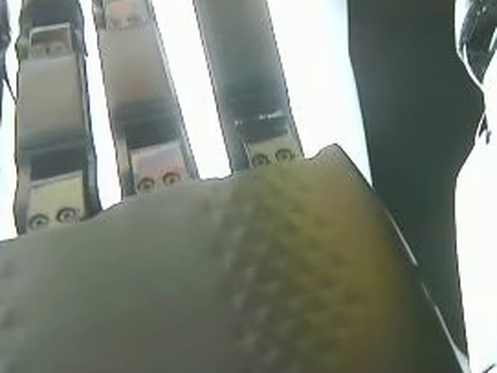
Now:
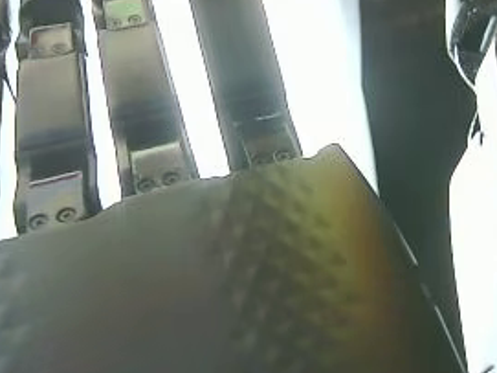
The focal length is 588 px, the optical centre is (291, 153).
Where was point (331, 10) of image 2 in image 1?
out of view
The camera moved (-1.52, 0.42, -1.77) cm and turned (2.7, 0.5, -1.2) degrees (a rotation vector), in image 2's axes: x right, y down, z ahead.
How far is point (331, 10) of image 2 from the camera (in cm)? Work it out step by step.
Same point in image 1: out of view, so can't triangulate
Depth by eye: about 54.3 cm
